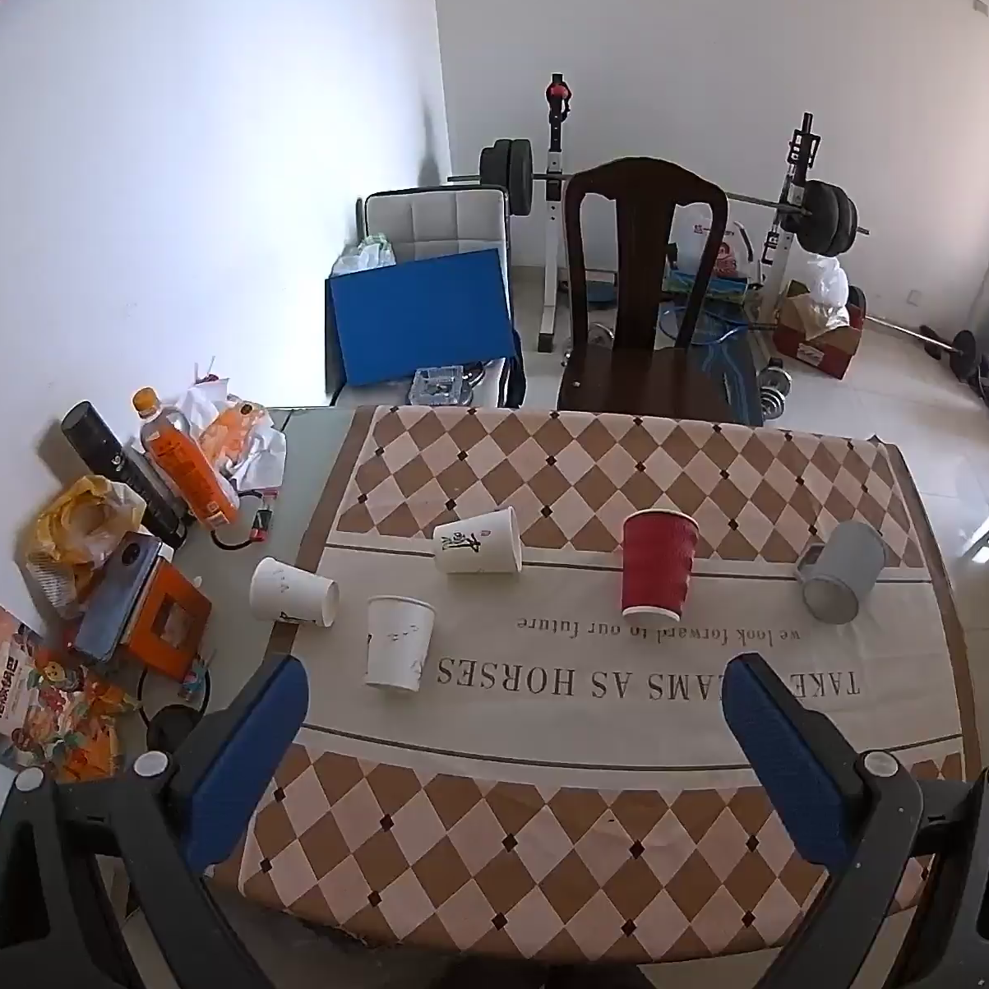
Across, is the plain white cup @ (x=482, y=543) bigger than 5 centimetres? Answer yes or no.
yes

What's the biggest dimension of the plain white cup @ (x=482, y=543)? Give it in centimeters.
9.5 centimetres

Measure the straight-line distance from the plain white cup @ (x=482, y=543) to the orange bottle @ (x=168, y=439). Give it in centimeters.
39.5 centimetres

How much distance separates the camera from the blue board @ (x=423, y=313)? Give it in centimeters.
117.8 centimetres

